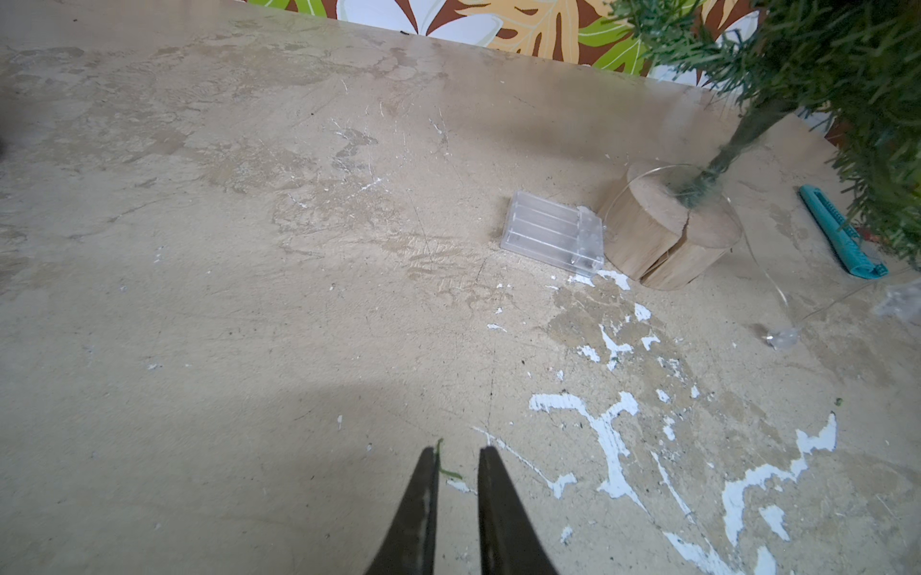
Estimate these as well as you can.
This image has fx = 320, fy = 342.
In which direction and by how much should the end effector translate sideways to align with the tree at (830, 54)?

Right 17.8 centimetres.

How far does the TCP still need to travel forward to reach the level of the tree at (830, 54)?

Approximately 12.2 centimetres.

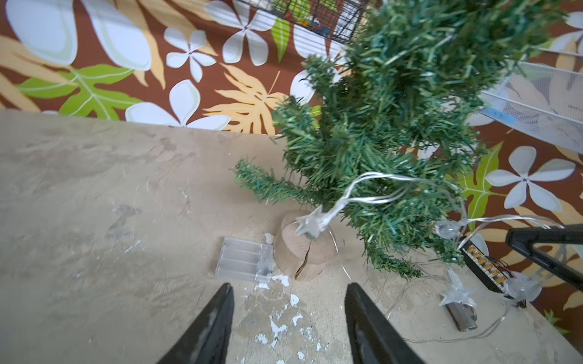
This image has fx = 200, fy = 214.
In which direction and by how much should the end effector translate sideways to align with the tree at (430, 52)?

Right 9.4 centimetres.

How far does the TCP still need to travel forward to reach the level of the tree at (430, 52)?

Approximately 9.7 centimetres.

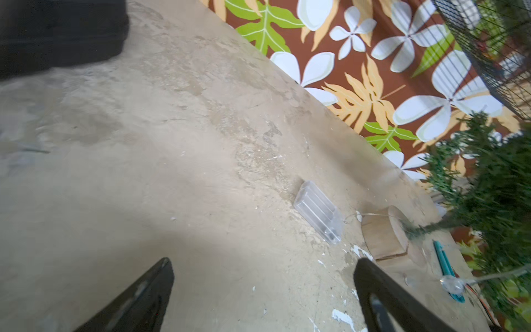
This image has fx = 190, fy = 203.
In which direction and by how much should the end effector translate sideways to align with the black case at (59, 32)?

Left 16.2 centimetres.

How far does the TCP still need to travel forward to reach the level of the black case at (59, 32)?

Approximately 11.3 centimetres.

